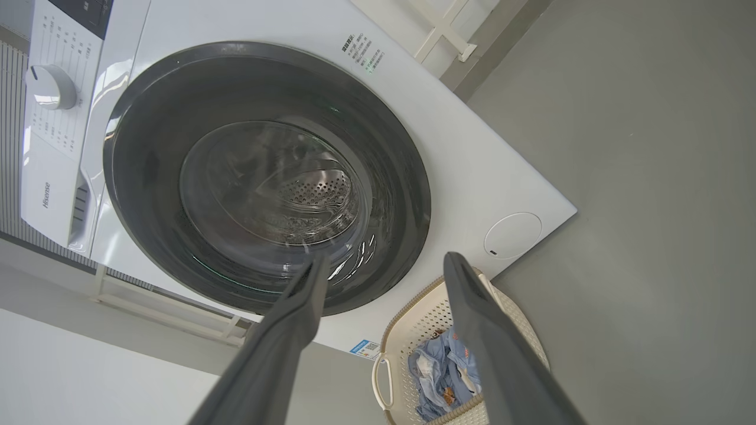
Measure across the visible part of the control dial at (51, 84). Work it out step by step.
Real size: about 5.4 cm
Opposite edges: (51, 65), (51, 110)
Apparent size = 110 - 65 = 45 px
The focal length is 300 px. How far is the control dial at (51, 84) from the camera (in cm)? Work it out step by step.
Distance from the camera = focal length * real size / apparent size = 300 * 5.4 / 45 = 36.0 cm
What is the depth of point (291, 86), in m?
0.35
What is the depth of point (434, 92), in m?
0.39
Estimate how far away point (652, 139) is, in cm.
49.9
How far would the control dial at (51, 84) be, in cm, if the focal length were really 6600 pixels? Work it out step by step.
Distance from the camera = focal length * real size / apparent size = 6600 * 5.4 / 45 = 792.0 cm
